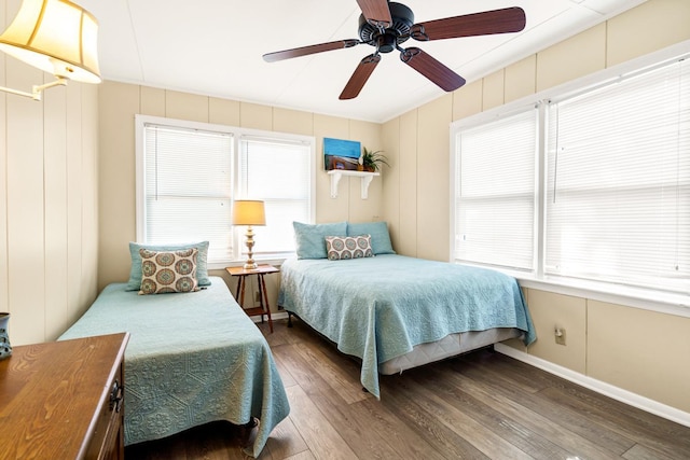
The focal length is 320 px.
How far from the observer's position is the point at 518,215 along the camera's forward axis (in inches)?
109

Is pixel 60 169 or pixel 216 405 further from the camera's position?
pixel 60 169

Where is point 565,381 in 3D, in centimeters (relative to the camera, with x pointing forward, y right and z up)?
(234, 162, -112)

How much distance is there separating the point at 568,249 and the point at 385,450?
1970 mm

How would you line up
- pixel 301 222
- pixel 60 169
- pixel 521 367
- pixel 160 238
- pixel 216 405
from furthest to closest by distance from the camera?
1. pixel 301 222
2. pixel 160 238
3. pixel 521 367
4. pixel 60 169
5. pixel 216 405

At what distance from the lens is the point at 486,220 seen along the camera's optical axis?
3.05 meters

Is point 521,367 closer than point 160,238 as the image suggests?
Yes

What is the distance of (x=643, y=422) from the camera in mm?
1851

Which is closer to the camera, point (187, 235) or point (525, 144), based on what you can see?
point (525, 144)

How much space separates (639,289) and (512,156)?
4.42ft

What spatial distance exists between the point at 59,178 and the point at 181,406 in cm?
154

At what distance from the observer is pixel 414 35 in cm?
167

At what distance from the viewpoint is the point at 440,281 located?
2.36 meters

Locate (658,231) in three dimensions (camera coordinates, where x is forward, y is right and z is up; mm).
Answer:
(1980, 1952, -7)

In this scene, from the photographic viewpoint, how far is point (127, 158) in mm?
3123

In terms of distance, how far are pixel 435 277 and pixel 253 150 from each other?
2.50 metres

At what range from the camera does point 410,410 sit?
1979mm

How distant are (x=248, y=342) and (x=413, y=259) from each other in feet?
7.60

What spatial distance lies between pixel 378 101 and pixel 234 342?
3.10 meters

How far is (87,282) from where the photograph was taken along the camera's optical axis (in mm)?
2570

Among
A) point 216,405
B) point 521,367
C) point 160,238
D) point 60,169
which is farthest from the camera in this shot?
point 160,238

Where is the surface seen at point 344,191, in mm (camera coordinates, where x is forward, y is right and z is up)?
(4219, -7, 515)

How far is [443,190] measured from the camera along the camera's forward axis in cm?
346
